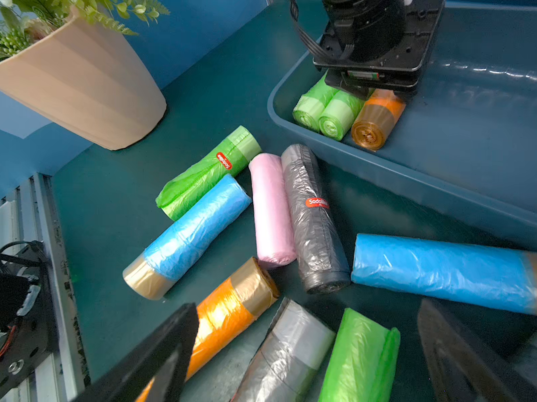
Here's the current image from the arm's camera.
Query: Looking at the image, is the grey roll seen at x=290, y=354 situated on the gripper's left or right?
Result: Left, judging by the image.
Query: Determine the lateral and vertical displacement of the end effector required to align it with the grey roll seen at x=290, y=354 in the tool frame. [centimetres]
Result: It's 1.1cm left and 9.3cm down in the gripper's frame.
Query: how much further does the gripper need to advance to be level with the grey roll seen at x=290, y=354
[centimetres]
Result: 4.1cm in the pointing direction.
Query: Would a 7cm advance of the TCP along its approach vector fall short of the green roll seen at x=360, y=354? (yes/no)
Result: No.
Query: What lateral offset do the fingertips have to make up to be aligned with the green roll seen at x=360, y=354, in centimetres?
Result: About 4.0cm right, I think.
